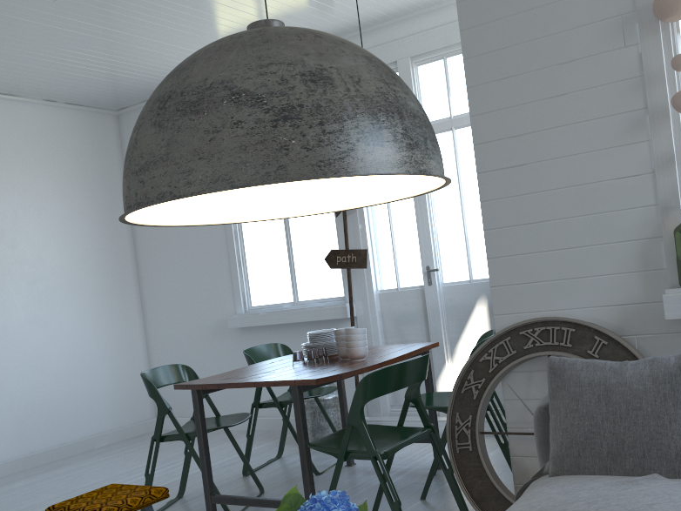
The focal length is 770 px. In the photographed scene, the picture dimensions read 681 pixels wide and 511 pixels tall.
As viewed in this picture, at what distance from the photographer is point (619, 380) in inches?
122

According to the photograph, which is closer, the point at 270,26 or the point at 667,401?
the point at 270,26

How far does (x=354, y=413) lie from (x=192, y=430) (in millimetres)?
1699

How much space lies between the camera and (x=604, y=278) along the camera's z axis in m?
3.68

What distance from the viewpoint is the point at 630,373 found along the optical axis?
311cm

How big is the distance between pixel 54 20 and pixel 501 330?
424cm

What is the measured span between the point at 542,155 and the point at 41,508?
14.7ft

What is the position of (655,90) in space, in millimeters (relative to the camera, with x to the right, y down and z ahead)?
(1422, -746, 3526)

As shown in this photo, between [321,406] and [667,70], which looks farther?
[321,406]

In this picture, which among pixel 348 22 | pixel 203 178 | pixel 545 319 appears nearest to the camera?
pixel 203 178

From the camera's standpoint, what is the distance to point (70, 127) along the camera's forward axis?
8.35m

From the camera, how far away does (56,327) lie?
7878 mm

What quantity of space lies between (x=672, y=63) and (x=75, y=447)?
264 inches

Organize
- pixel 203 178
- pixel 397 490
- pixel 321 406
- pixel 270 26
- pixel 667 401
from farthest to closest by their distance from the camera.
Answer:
pixel 321 406 > pixel 397 490 > pixel 667 401 > pixel 270 26 > pixel 203 178

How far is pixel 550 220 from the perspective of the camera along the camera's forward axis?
3.82 m

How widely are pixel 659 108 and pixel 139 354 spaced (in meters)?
6.66

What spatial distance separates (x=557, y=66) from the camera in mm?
3776

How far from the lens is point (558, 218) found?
3.80 meters

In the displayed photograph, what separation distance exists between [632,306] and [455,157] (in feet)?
10.7

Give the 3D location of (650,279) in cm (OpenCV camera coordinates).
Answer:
(143, 11, 357)

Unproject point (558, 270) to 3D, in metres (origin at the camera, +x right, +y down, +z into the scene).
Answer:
(1.08, 0.07, 3.81)

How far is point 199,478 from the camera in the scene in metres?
6.12

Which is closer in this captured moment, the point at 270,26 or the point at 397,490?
the point at 270,26
